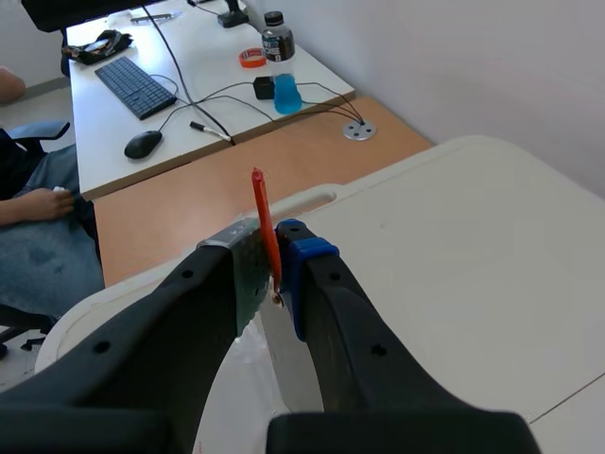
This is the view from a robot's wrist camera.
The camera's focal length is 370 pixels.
Would you mind estimating how wide the blue solution located at [288, 103] is, in mm?
58 mm
Okay, and how long is the blue solution located at [288, 103], in mm?
92 mm
